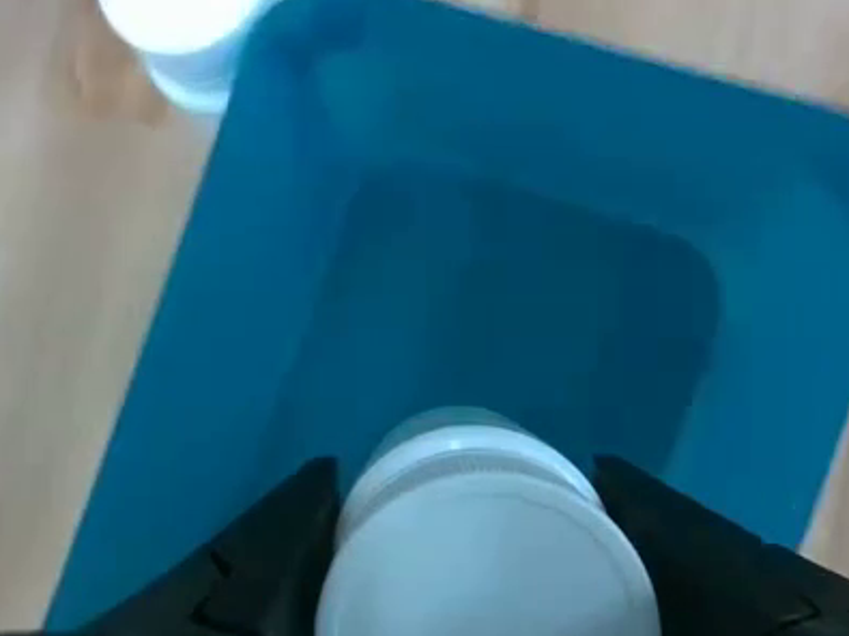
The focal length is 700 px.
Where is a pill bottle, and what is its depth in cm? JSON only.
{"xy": [471, 585], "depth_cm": 7.3}
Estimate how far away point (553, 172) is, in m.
0.186
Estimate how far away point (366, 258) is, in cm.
20.1
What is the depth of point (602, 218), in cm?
19.2
